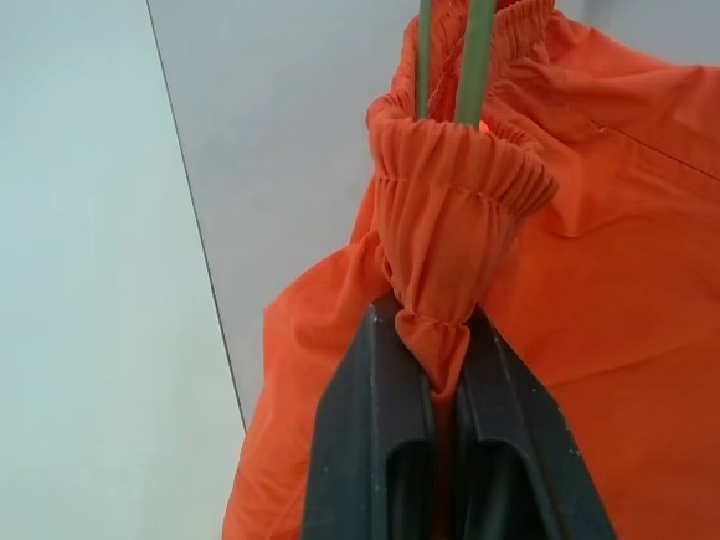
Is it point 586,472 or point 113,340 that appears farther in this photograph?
point 113,340

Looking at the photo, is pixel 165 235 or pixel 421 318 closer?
pixel 421 318

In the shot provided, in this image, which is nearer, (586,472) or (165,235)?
(586,472)

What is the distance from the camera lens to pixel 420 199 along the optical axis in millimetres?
68

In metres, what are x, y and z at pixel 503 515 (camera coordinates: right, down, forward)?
(0.018, 0.032, 0.061)

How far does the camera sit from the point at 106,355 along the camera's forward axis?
35.3 centimetres

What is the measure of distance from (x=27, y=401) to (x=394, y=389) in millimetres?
410

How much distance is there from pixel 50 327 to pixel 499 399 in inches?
16.04

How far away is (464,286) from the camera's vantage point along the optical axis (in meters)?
0.07

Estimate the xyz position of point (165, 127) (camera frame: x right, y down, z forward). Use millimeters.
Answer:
(-149, -110, 378)

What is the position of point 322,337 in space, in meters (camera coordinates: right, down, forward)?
(-0.009, 0.015, 0.111)

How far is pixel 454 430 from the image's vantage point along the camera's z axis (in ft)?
0.22

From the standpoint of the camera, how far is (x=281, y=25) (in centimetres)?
35.9

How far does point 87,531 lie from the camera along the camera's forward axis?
12.84 inches

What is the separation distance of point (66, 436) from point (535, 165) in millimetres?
393

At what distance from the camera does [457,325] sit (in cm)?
7.1

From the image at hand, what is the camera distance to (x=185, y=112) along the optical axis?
374mm

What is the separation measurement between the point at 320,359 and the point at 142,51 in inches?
15.51

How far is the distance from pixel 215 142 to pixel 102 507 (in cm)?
26.6

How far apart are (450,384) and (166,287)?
0.32 m

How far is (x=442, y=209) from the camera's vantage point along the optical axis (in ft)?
0.22
